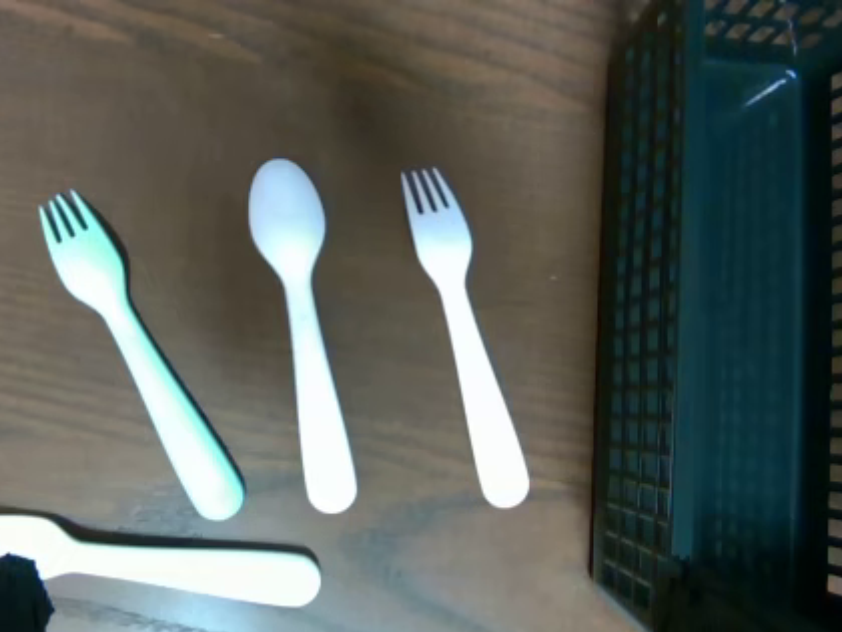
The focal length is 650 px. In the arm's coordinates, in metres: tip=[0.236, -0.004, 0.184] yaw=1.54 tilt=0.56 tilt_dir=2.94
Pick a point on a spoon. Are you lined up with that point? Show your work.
Spoon: at (285, 209)
Where the gripper would land: (290, 480)
Offset right in the image ~ -0.004 m
Offset up in the image ~ 0.120 m
Image right, in the arm's axes = (cos(yaw), sin(yaw)) = (cos(1.54), sin(1.54)) = (0.031, 1.000)
Image up, in the arm's axes = (-sin(yaw), cos(yaw)) = (-1.000, 0.031)
Move = offset right * image right + offset up * image up = -0.004 * (0.031, 1.000) + 0.120 * (-1.000, 0.031) = (-0.120, 0.000) m
Goal = tip + move = (0.236, -0.004) + (-0.120, 0.000) = (0.116, -0.004) m
Distance to move = sqrt((-0.120)**2 + 0.000**2) = 0.120 m
Lined up (within 0.02 m)? 0.120 >= 0.02, so no
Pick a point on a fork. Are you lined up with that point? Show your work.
Fork: at (438, 221)
Where the gripper would land: (290, 480)
Offset right in the image ~ 0.065 m
Offset up in the image ~ 0.117 m
Image right, in the arm's axes = (cos(yaw), sin(yaw)) = (cos(1.54), sin(1.54)) = (0.031, 1.000)
Image up, in the arm's axes = (-sin(yaw), cos(yaw)) = (-1.000, 0.031)
Move = offset right * image right + offset up * image up = 0.065 * (0.031, 1.000) + 0.117 * (-1.000, 0.031) = (-0.115, 0.069) m
Goal = tip + move = (0.236, -0.004) + (-0.115, 0.069) = (0.121, 0.065) m
Distance to move = sqrt((-0.115)**2 + 0.069**2) = 0.134 m
Lined up (within 0.02 m)? 0.134 >= 0.02, so no
